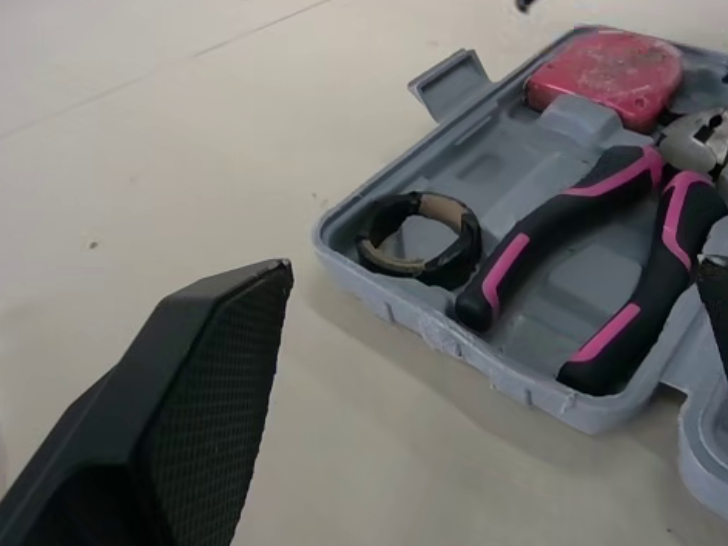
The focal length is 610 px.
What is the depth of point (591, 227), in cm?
21.4
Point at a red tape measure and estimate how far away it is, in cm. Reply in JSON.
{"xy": [605, 67], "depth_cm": 27.9}
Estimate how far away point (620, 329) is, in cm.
17.6
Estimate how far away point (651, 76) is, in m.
0.272
